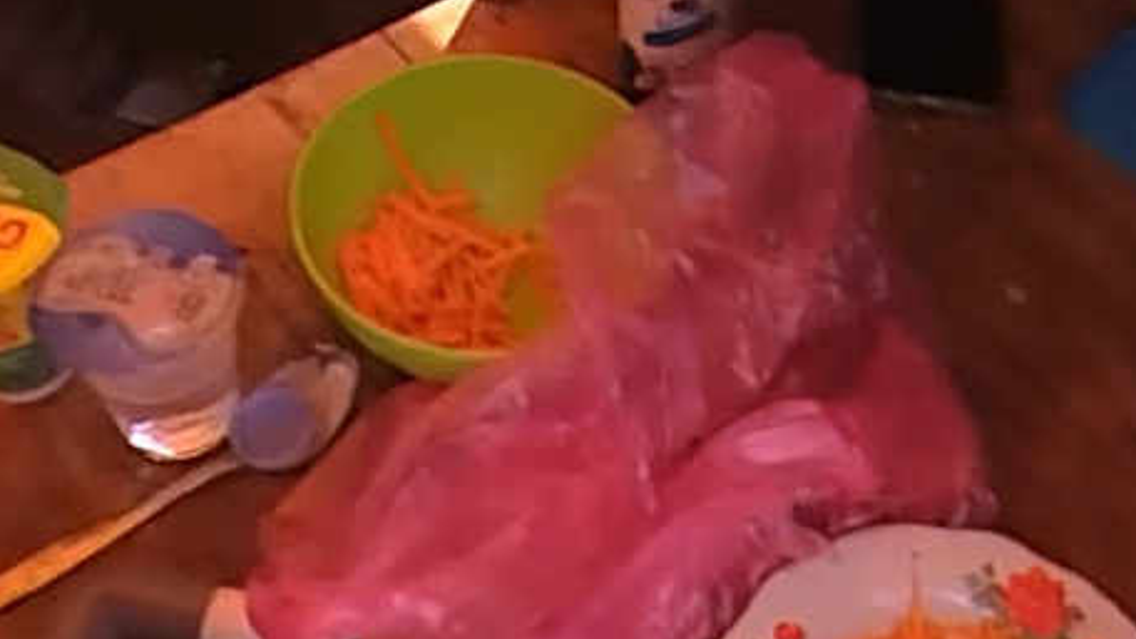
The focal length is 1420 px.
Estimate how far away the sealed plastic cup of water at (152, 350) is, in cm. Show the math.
Edge pixels: (154, 209), (155, 461)
Physical size: about 9.8 cm
Size in pixels = sqrt((155 - 154)^2 + (461 - 209)^2) = 252 px
Distance = focal length * physical size / size in pixels = 1420 * 9.8 / 252 = 55.2 cm
